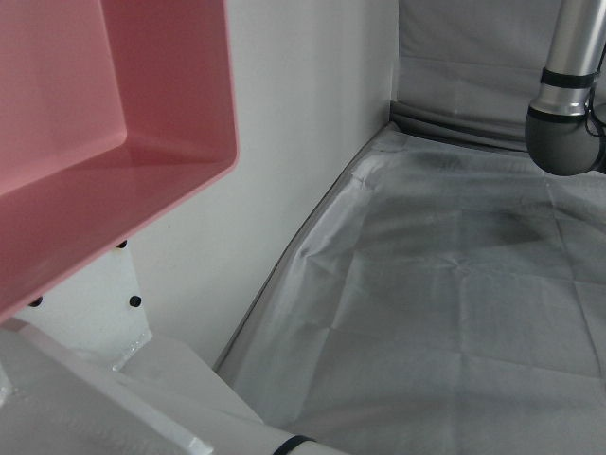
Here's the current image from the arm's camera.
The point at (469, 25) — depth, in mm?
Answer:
~1149 mm.
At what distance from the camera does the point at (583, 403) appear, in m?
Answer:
~0.55 m.
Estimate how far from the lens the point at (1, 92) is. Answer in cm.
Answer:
~26 cm.
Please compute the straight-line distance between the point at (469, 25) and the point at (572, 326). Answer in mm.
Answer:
~842 mm.
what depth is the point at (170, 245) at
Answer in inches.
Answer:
~17 in.
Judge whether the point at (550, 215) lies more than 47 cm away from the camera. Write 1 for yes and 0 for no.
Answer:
1
